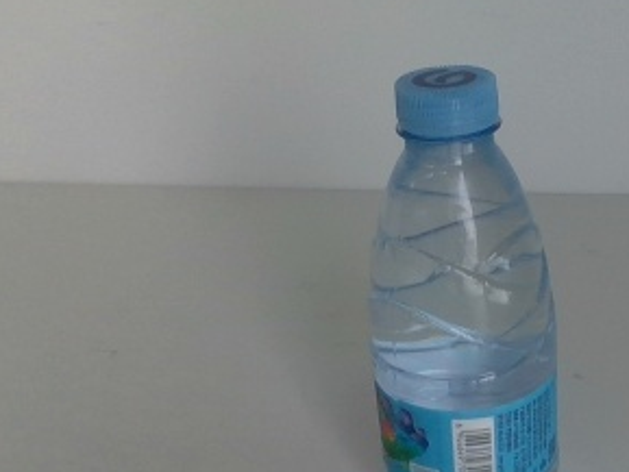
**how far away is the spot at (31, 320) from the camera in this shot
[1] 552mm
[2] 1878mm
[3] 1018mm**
[1] 552mm

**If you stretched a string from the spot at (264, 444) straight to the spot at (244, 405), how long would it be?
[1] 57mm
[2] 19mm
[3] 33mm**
[3] 33mm

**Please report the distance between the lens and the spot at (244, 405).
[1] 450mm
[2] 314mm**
[1] 450mm

